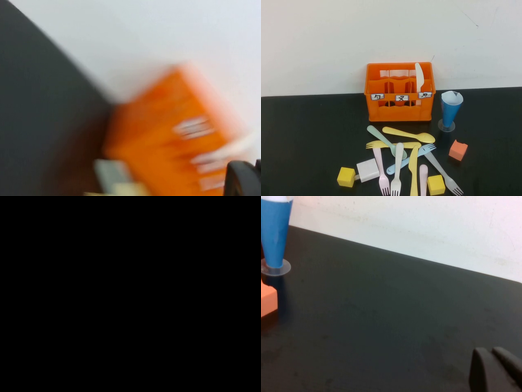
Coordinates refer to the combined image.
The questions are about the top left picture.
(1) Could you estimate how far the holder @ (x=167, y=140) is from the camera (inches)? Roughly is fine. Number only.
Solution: 19
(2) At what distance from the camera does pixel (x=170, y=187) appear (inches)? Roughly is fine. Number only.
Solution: 21
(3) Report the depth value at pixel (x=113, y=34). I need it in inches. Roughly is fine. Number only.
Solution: 21
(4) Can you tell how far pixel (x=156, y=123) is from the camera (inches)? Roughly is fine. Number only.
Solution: 19
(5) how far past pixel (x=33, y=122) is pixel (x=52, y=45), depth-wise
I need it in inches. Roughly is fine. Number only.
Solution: 5
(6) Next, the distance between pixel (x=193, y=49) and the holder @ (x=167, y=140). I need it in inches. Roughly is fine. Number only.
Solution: 6
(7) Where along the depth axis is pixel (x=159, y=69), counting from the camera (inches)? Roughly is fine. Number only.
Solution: 22
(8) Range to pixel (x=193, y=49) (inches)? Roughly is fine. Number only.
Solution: 21
